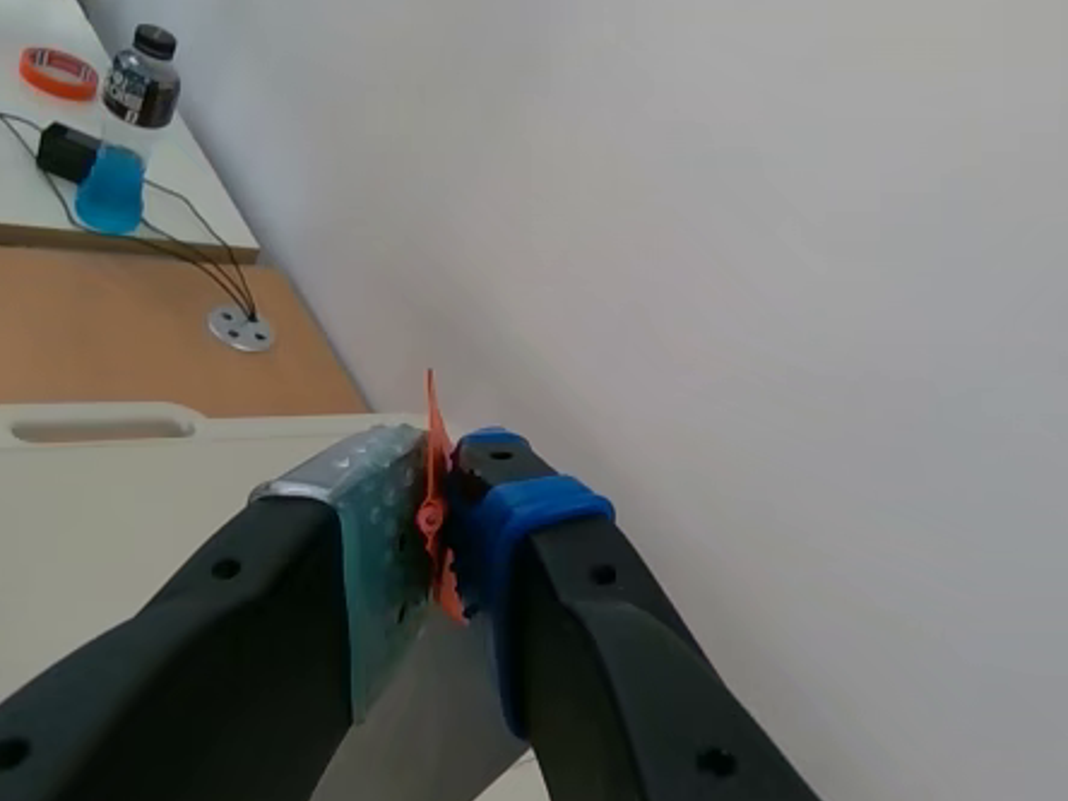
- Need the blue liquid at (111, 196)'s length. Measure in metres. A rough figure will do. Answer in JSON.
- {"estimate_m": 0.09}
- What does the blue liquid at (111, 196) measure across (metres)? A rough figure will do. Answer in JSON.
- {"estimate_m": 0.06}
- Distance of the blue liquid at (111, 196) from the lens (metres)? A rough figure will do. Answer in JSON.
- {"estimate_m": 1.01}
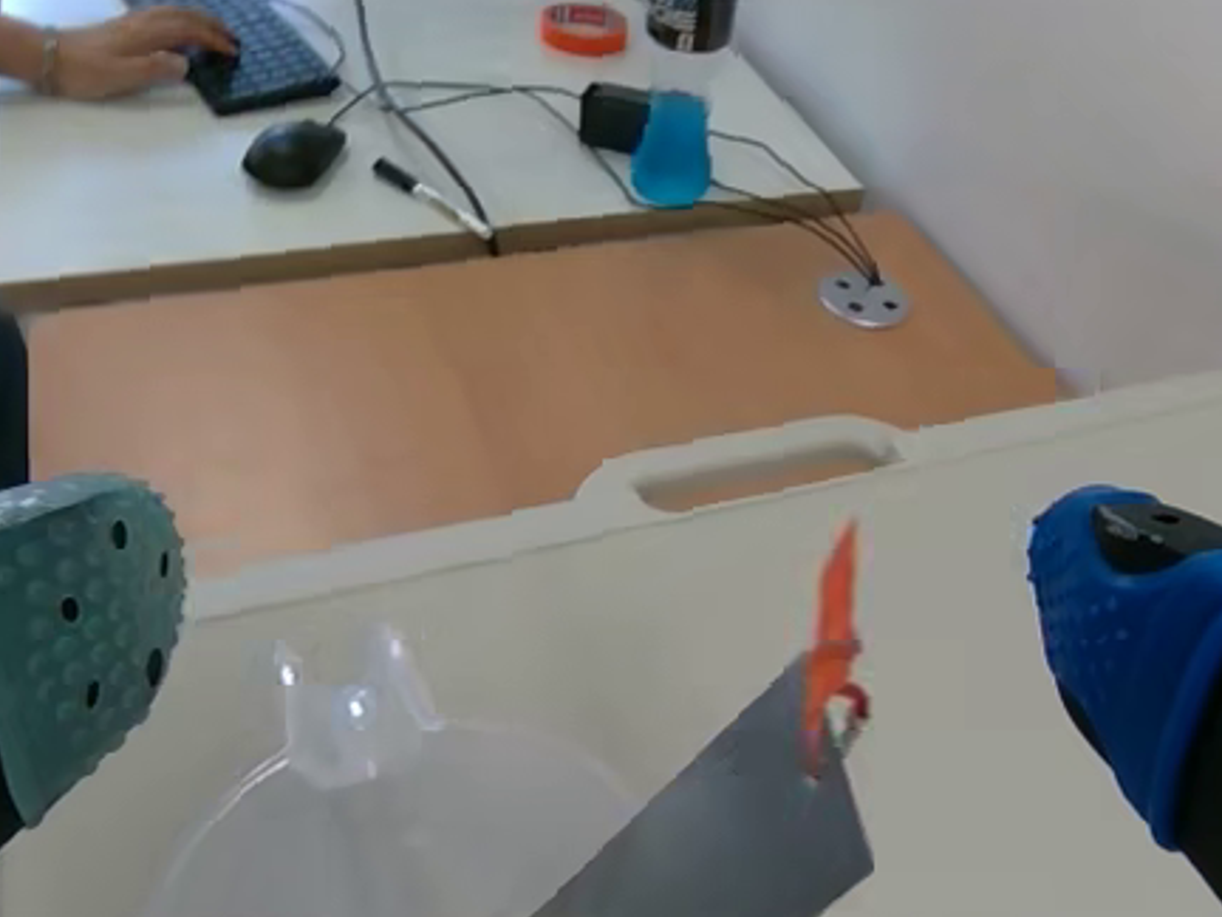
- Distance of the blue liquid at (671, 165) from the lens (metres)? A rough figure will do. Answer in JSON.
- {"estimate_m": 0.91}
